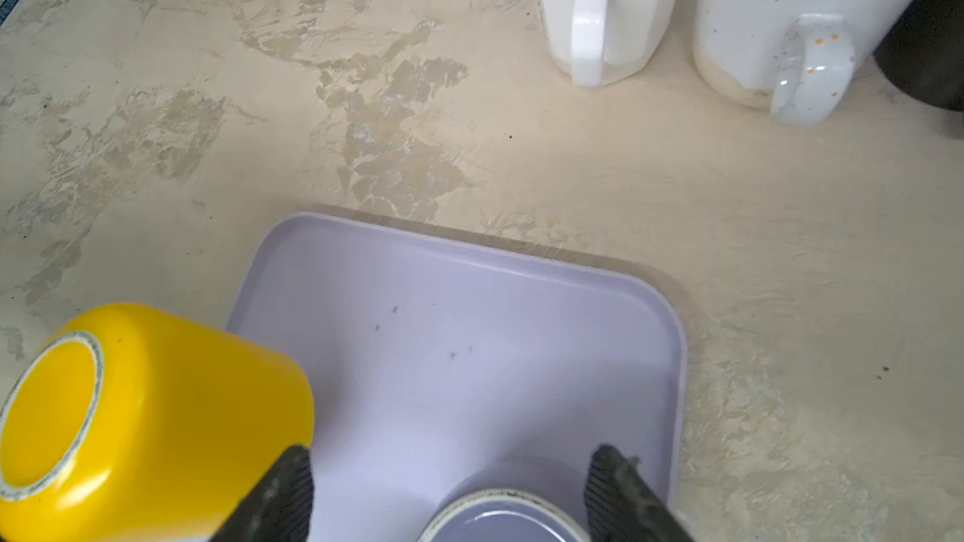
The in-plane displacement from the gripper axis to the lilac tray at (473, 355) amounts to 1.6 cm to the right and 9.7 cm down.
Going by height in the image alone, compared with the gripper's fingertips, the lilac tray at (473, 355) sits higher.
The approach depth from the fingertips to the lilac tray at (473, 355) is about 13.8 cm.
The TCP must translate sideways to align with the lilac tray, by 1.6 cm to the right.
